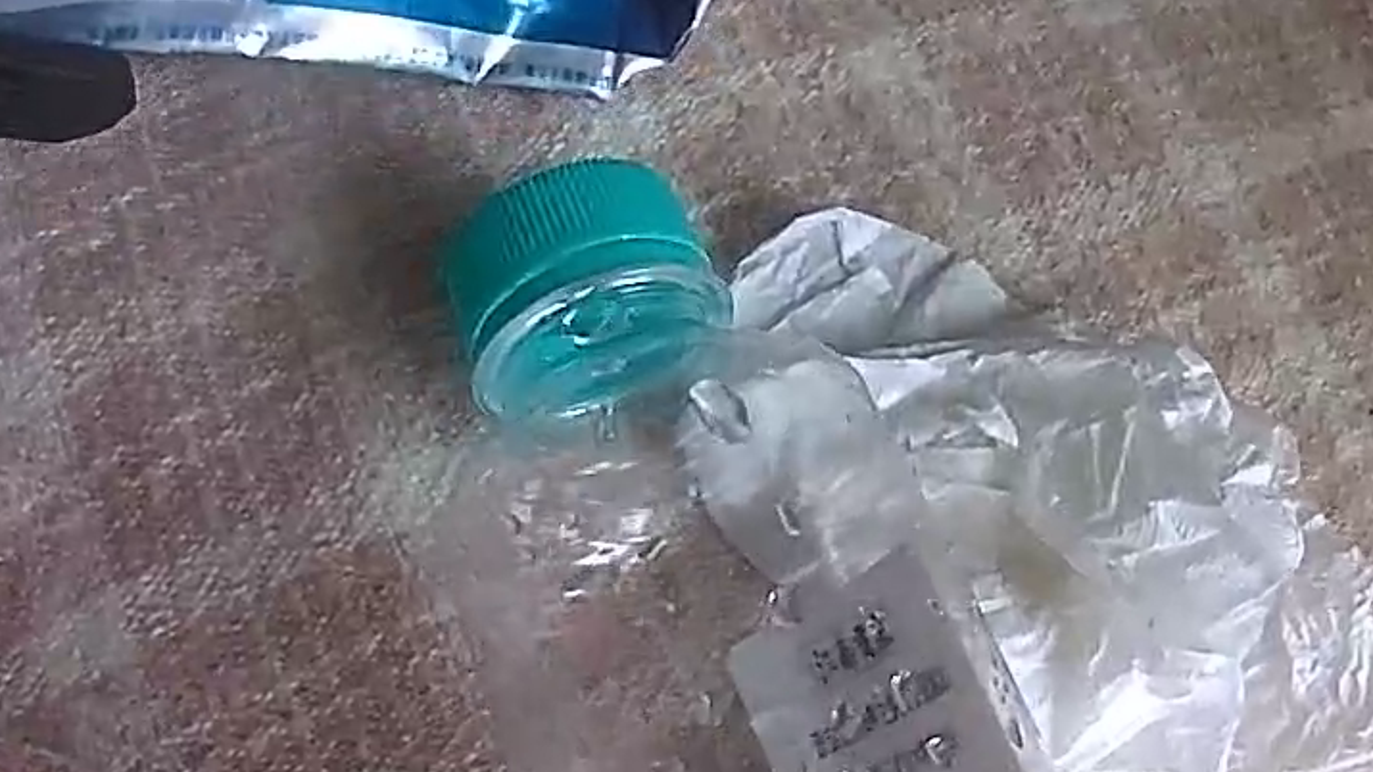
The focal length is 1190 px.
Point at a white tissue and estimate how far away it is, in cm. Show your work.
Location: (1214, 676)
Edges: (974, 585), (1230, 403)
Apparent span = sqrt((1230 - 974)**2 + (585 - 403)**2) = 314 px
Physical span ~ 4.2 cm
Distance = focal length * physical span / apparent span = 1190 * 4.2 / 314 = 15.9 cm
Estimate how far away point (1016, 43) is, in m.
0.197
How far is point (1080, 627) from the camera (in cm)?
15.4
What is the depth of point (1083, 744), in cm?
15.3
